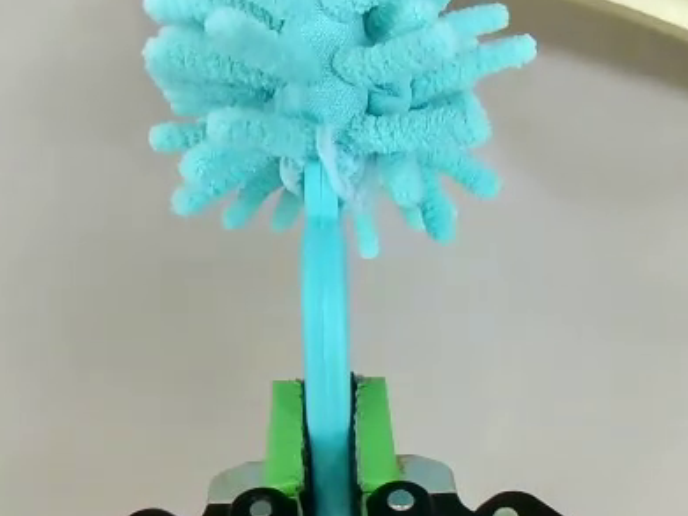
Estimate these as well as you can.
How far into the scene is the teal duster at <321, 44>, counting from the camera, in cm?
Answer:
about 11.4 centimetres
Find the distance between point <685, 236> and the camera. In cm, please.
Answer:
about 40.8 centimetres
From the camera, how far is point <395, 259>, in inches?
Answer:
about 15.3 inches
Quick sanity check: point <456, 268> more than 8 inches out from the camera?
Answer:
yes
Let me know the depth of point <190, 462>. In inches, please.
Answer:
about 15.7 inches
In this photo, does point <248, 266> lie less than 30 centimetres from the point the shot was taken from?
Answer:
no
